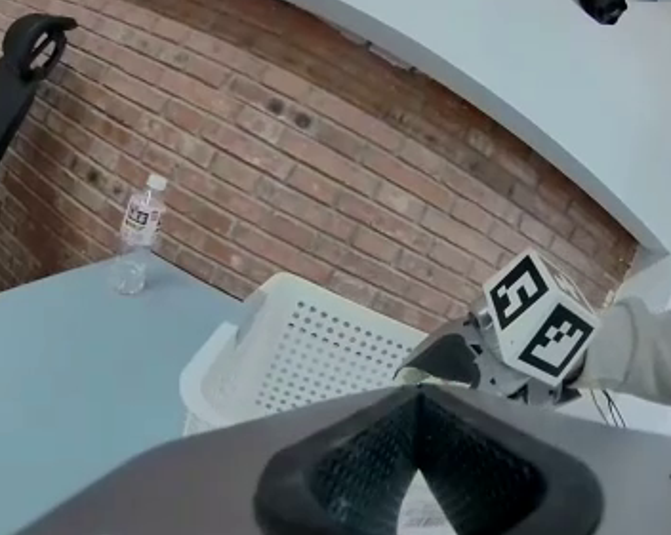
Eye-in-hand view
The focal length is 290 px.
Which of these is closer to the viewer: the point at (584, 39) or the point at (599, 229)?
the point at (584, 39)

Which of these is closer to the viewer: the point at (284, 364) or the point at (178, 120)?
the point at (284, 364)

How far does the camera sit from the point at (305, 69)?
about 59.5cm

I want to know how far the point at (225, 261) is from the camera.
about 70.0cm

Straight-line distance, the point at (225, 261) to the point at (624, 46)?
about 118.4cm

